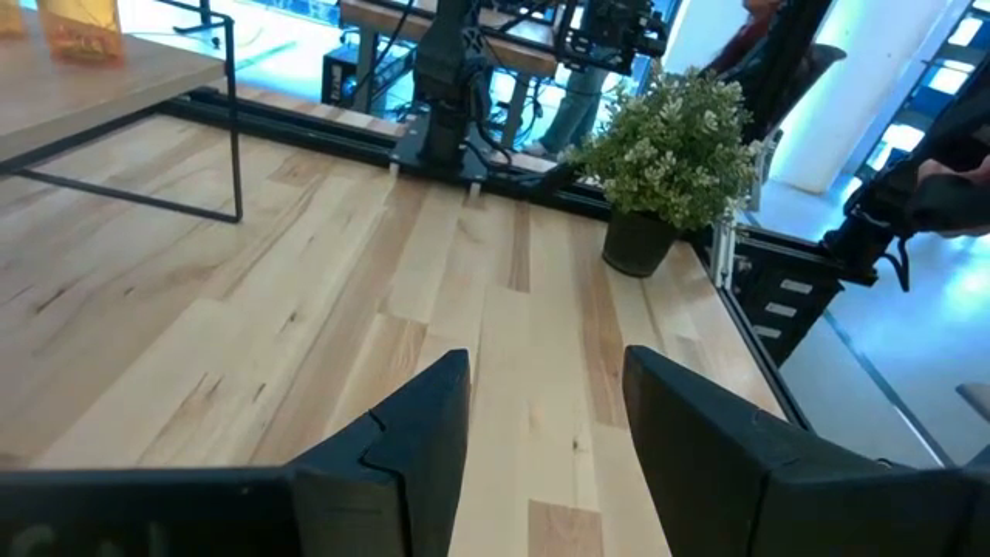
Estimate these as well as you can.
- gripper-frame offset to the bottle at (78, 33): Left by 0.277 metres, up by 0.097 metres, forward by 0.250 metres
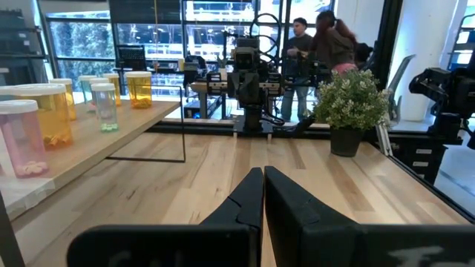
- gripper-frame offset to the white cap at (12, 107): Left by 0.189 metres, up by 0.013 metres, forward by 0.085 metres
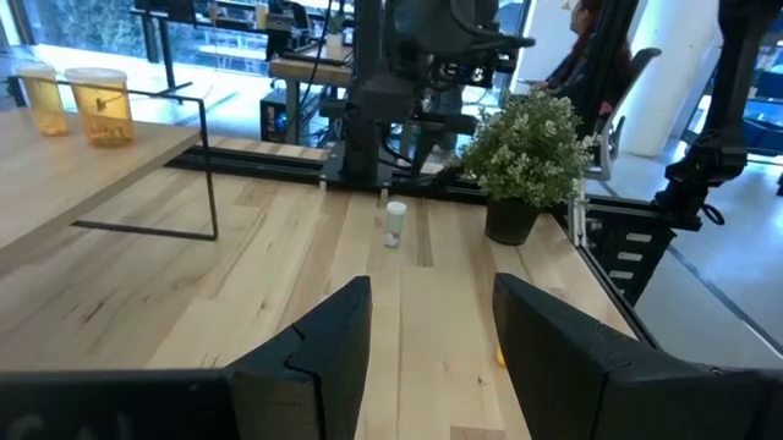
- gripper-frame offset to the cap at (88, 75): Left by 0.277 metres, up by 0.061 metres, forward by 0.266 metres
